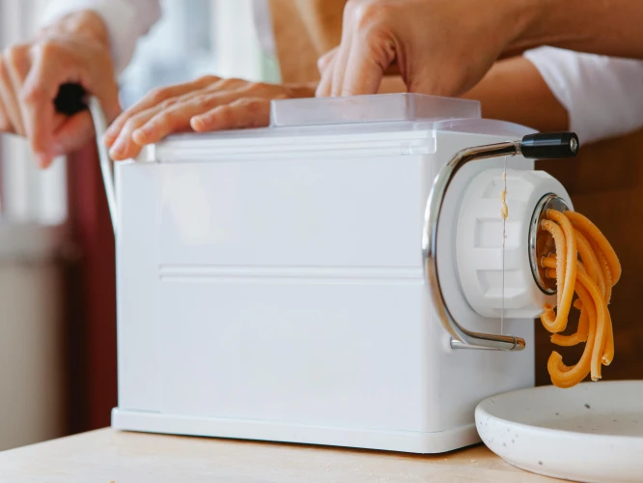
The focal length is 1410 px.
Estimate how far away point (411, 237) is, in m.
0.74
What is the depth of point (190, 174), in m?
0.81
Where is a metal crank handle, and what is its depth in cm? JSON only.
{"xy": [433, 221], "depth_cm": 71.0}
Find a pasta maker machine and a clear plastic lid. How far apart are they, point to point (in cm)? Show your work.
Pasta maker machine: pixel (330, 271), depth ≈ 76.7 cm
Clear plastic lid: pixel (369, 109), depth ≈ 77.2 cm
Difference in the image plane ≈ 9.1 cm
Depth difference = 77.2 − 76.7 = 0.5 cm
Straight-line distance = √(difference in the image plane² + depth difference²) = √(9.1² + 0.5²) = 9.1 cm
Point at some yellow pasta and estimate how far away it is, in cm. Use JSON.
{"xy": [588, 295], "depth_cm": 73.5}
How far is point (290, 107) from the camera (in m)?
0.80
